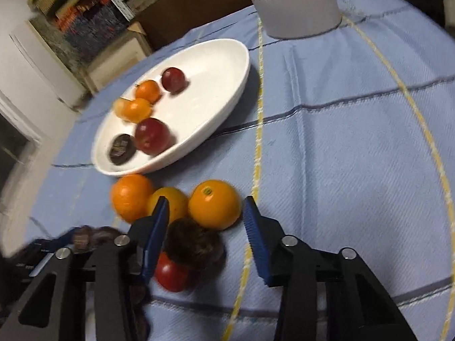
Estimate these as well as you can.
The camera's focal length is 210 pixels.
The orange at pixel (214, 203) is approximately 0.035 meters in width.
The vector from the red tomato at pixel (172, 275) to the white oval plate at pixel (215, 66) has a length of 0.271 meters.
Looking at the red tomato at pixel (172, 275) and the white oval plate at pixel (215, 66), what sits nearer the lens is the red tomato.
